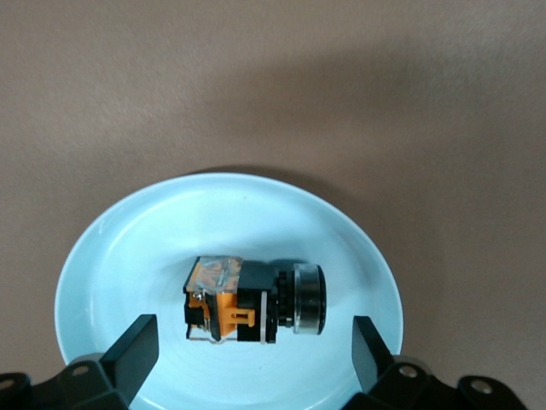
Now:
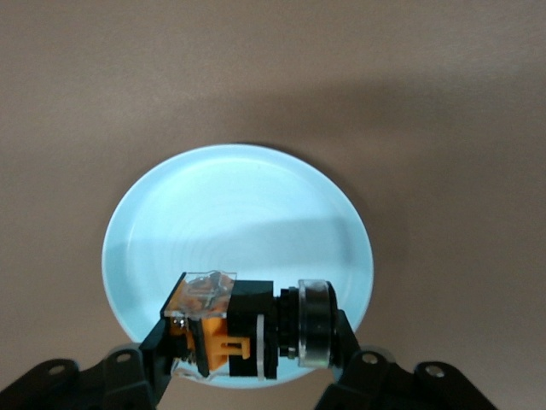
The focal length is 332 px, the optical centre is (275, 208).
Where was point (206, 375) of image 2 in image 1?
moved
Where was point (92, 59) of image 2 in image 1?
[14, 75]
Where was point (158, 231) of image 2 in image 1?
[125, 285]
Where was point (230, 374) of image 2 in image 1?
moved
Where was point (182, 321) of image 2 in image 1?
moved
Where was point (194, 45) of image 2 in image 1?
[144, 46]
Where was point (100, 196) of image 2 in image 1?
[50, 246]
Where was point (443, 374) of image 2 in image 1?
on the gripper
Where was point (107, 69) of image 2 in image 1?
[36, 87]
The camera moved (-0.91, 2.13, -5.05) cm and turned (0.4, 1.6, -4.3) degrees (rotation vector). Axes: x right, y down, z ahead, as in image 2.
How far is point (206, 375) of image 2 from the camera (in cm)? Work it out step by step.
Same point in image 1: it moved, so can't triangulate
Depth ≈ 12.4 cm
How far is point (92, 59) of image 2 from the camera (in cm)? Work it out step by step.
Same point in image 1: (14, 75)
Lens distortion: small
With the camera's turn undone = (14, 75) rotated by (-0.4, -1.6, 4.3) degrees = (10, 55)
Parallax in x = 10 - 92 = -82 px
Pixels from centre = 10 - 275 = -265 px
Depth = (focal length * move right - pixels from centre * move ahead) / parallax = (332 * (-0.91) - (-265) * (-5.05)) / (-82) = (-302.12 - 1338.25) / (-82) = -1640.37 / (-82) = 20.0 cm
